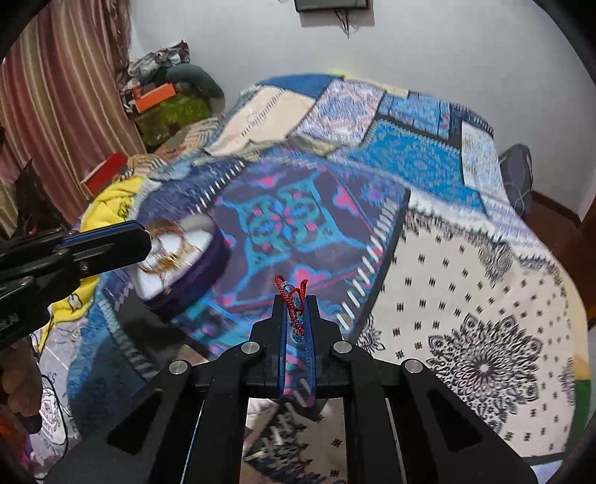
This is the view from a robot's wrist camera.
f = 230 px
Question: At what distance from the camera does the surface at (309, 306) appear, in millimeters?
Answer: Estimated at 109 millimeters.

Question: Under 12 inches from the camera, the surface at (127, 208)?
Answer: No

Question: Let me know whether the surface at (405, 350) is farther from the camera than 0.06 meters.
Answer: Yes

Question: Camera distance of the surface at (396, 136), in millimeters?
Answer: It's roughly 442 millimeters from the lens.

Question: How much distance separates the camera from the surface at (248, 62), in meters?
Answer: It's roughly 1.149 meters from the lens.

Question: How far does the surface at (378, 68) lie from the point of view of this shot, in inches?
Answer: The depth is 36.4 inches.

